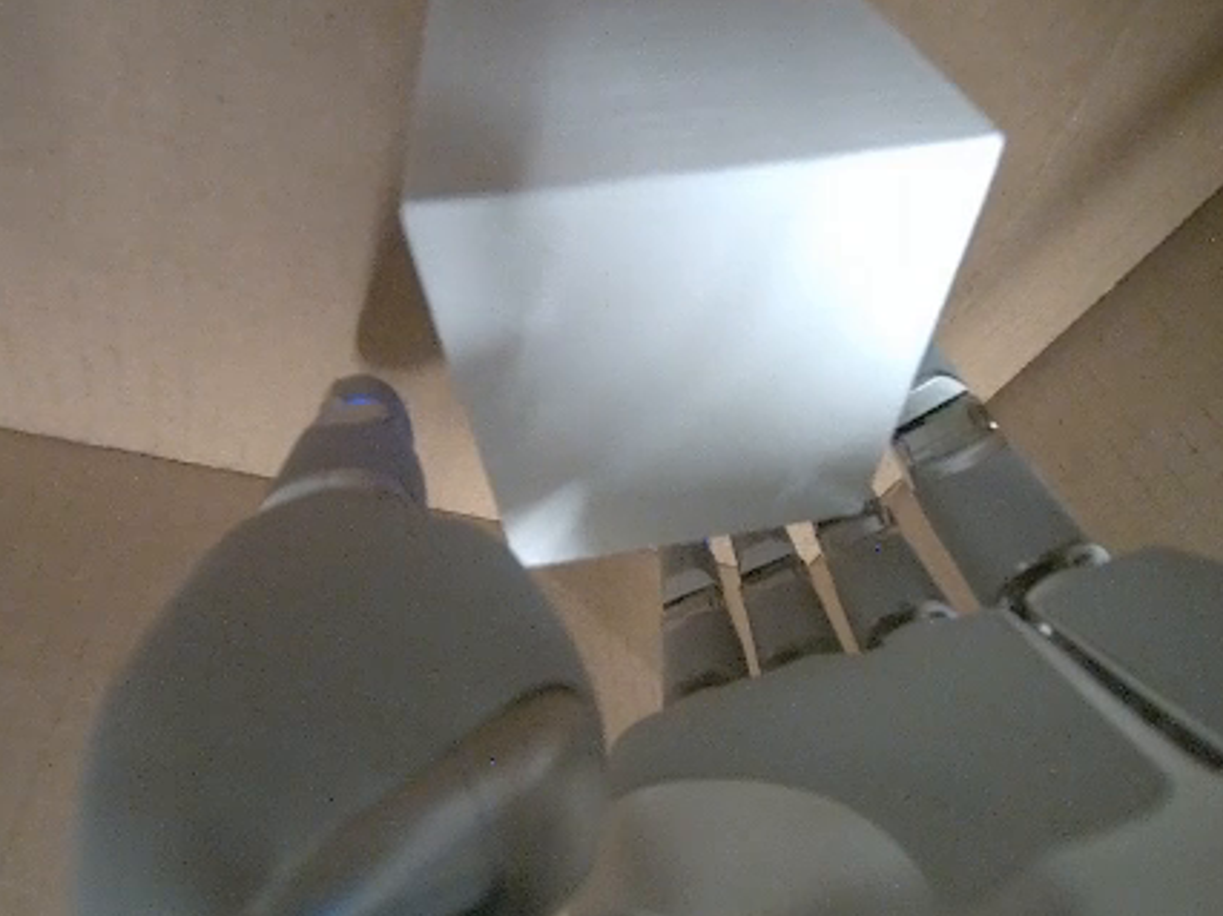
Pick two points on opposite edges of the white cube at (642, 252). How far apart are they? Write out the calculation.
True size ≈ 6.9 cm
Endpoints: (424, 288), (985, 196)
Size in pixels = √((985 - 424)² + (288 - 196)²) = 568 px
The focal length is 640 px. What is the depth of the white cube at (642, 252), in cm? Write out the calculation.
Depth = focal length × true size / size in pixels = 640 × 6.9 / 568 = 7.8 cm
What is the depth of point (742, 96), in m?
0.08
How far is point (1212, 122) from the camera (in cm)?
15.5
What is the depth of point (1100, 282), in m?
0.19
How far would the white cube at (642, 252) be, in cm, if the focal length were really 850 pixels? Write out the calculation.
Depth = focal length × true size / size in pixels = 850 × 6.9 / 568 = 10.3 cm
